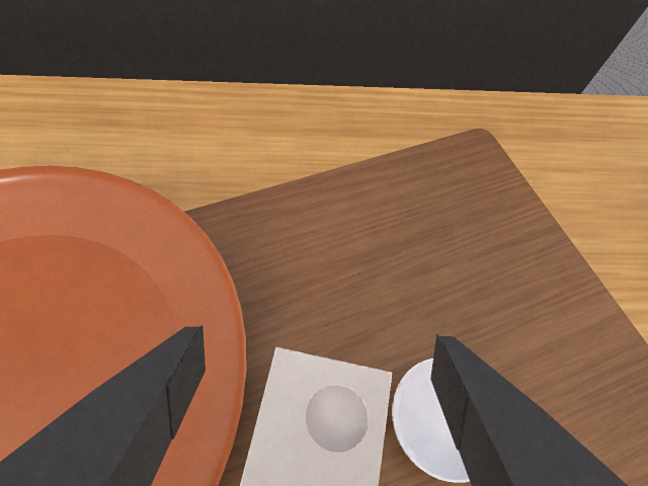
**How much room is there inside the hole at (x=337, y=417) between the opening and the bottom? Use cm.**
0.4

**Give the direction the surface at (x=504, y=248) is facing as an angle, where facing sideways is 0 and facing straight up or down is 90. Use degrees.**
90

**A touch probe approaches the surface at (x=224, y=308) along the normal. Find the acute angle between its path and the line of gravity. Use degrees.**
30

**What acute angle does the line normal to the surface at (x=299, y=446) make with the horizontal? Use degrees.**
90

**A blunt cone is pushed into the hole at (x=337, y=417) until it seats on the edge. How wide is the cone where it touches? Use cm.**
2.4

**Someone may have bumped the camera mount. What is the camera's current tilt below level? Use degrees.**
62

